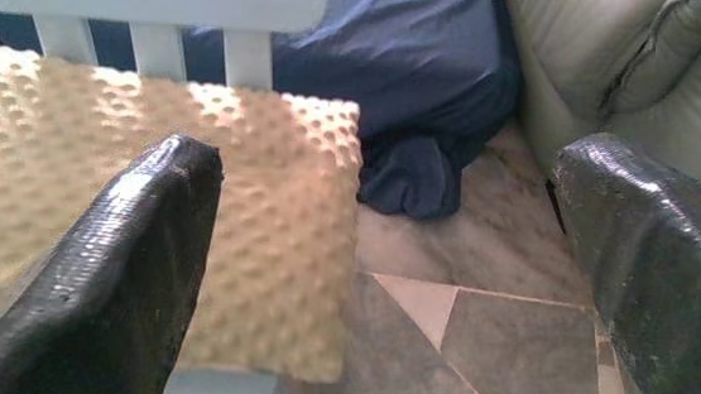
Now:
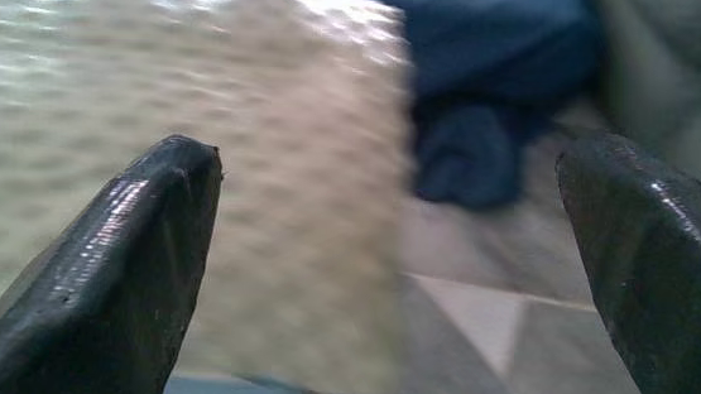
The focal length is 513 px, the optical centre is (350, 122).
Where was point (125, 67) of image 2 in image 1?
hidden
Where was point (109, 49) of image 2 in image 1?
hidden
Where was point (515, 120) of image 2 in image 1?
[454, 147]
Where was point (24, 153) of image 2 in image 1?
hidden
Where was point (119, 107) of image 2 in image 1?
hidden
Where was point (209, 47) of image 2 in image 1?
[233, 156]
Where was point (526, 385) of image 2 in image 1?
[455, 355]
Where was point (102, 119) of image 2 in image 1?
hidden
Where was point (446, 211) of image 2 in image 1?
[398, 221]
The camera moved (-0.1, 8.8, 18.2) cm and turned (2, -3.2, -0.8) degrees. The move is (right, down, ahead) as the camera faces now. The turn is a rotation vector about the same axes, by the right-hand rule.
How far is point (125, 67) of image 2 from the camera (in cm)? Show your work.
Same point in image 1: hidden, so can't triangulate
Estimated depth ≈ 27.2 cm
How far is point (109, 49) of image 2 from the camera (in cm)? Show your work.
Same point in image 1: hidden, so can't triangulate
Estimated depth ≈ 28.0 cm
